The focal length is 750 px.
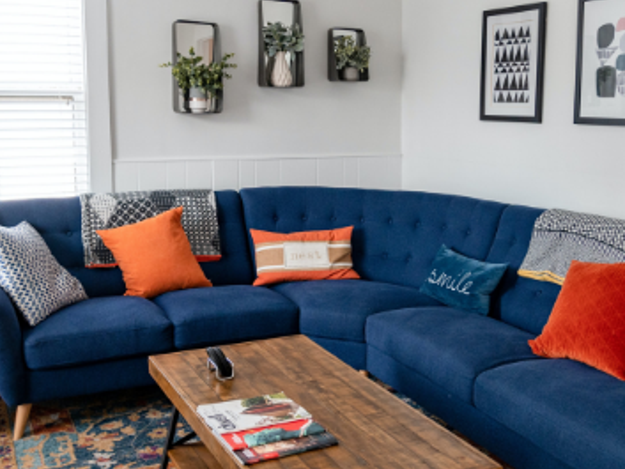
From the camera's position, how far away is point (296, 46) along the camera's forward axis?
13.8 feet

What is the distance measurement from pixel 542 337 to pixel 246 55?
2.38 m

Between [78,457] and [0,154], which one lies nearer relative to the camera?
[78,457]

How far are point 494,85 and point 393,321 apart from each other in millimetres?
1505

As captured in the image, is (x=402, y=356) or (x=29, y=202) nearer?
(x=402, y=356)

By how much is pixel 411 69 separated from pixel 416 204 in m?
1.09

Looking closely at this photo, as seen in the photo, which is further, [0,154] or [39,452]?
[0,154]

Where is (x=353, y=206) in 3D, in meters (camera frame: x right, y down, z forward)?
(0.23, -0.16, 4.10)

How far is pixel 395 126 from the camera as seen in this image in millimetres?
4728

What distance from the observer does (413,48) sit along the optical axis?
456 cm

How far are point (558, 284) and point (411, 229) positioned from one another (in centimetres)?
107

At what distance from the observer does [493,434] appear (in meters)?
2.59

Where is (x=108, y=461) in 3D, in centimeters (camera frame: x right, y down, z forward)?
(-75, 84, 284)

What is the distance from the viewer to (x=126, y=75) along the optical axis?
3.96 m

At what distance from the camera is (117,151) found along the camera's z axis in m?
4.00

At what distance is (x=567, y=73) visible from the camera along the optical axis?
348 centimetres

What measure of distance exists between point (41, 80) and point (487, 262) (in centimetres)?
240

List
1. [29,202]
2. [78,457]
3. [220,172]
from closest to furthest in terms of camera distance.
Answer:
[78,457] → [29,202] → [220,172]

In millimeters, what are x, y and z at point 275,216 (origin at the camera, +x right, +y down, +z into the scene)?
(-199, -98, 4049)

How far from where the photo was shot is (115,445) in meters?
2.97

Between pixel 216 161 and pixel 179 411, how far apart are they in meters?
2.03

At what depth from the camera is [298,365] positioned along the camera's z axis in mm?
2647

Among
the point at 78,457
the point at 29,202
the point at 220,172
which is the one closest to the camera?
the point at 78,457
